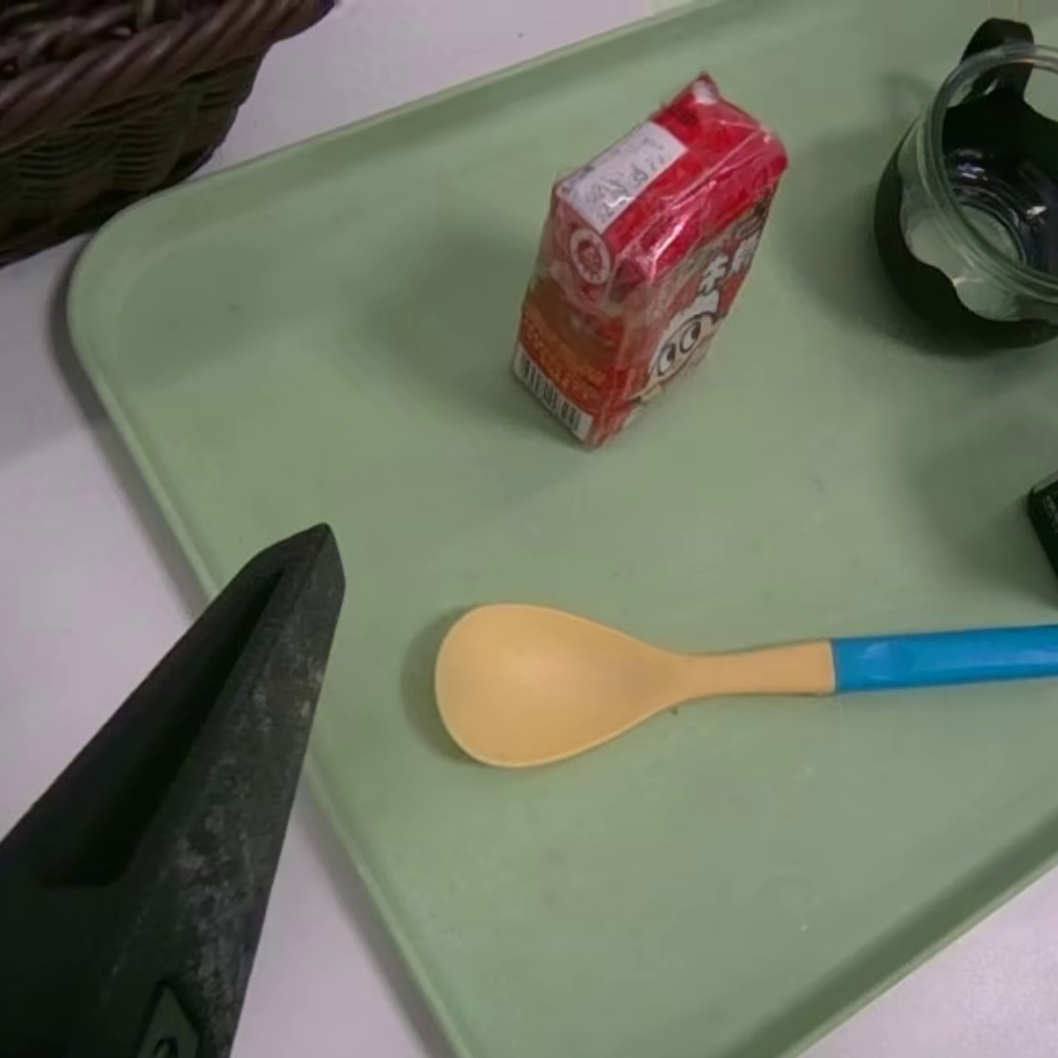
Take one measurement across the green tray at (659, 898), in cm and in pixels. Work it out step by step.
Actual size ~ 27.2 cm
Edges: (493, 77), (951, 935)
Size in the image = sqrt((951 - 493)**2 + (935 - 77)**2) = 973 px
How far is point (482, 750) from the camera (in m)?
0.26
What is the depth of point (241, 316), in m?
0.28
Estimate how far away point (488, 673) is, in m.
0.26
